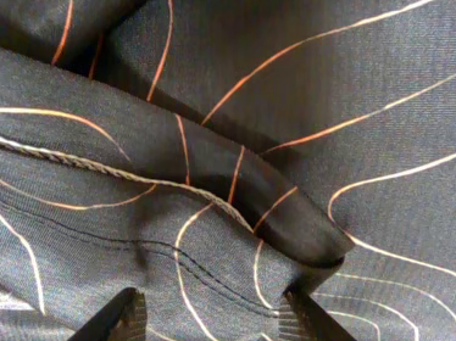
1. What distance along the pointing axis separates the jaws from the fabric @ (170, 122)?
about 22 millimeters
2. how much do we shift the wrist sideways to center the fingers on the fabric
10 millimeters to the left
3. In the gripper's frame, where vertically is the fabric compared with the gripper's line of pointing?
40 millimeters up
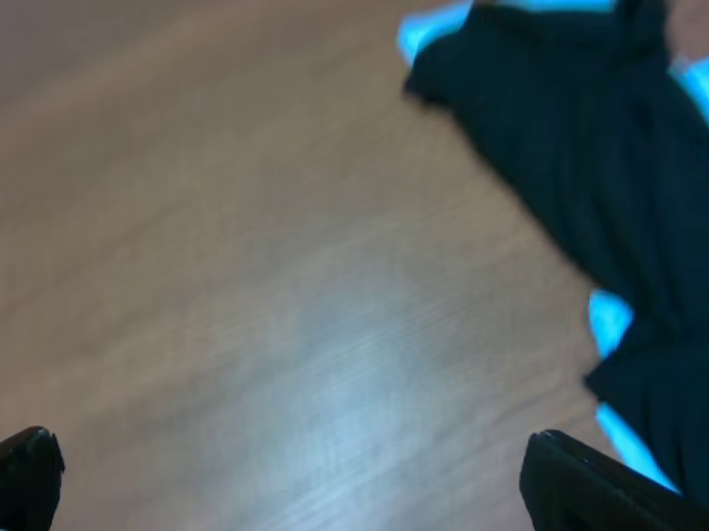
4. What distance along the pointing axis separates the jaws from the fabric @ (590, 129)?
about 292 millimeters
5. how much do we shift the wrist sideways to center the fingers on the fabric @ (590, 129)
211 millimeters to the right
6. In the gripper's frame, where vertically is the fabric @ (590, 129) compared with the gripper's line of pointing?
19 millimeters up
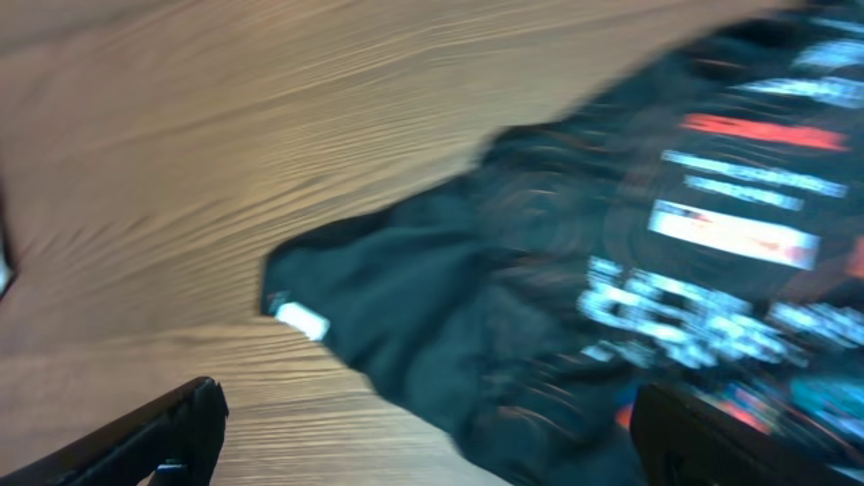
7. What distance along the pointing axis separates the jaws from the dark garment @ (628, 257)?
about 222 millimeters
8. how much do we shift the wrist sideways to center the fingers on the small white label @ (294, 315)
116 millimeters to the left
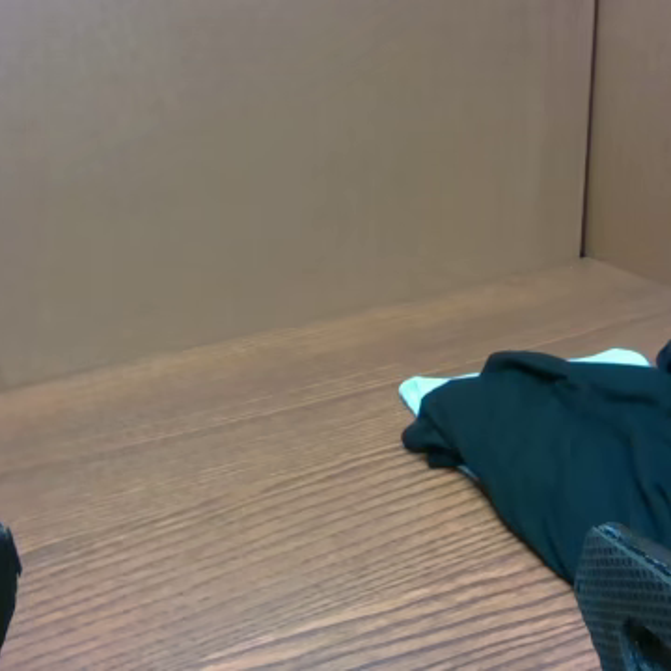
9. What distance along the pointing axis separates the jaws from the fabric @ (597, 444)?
about 213 millimeters
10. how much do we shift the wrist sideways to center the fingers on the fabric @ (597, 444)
168 millimeters to the right
